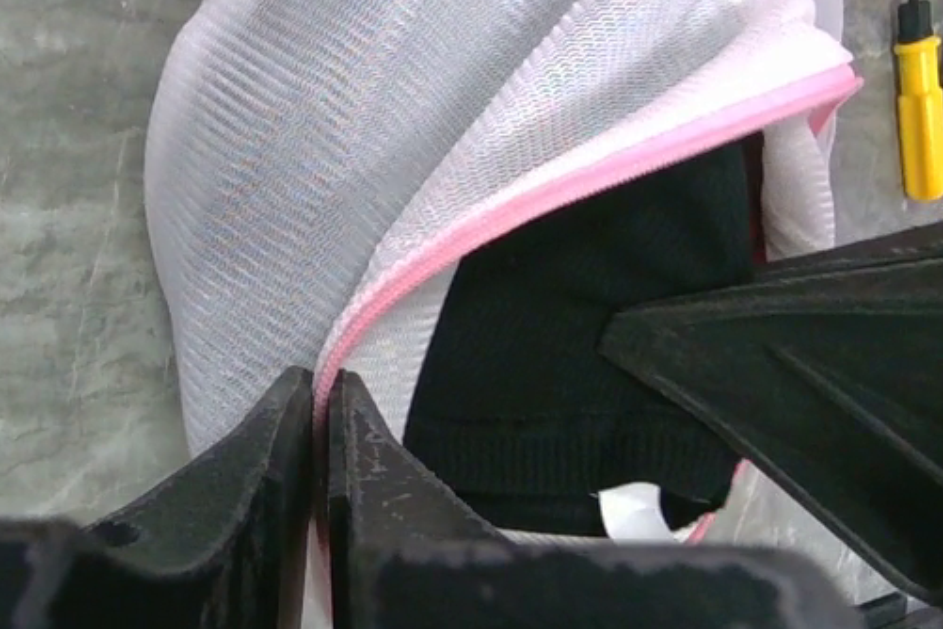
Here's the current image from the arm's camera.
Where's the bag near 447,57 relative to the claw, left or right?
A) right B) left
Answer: A) right
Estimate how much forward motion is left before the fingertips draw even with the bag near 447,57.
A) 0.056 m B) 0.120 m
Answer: A) 0.056 m
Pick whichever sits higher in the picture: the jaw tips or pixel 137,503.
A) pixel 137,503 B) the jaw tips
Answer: B) the jaw tips
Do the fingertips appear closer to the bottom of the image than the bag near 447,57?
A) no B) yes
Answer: B) yes
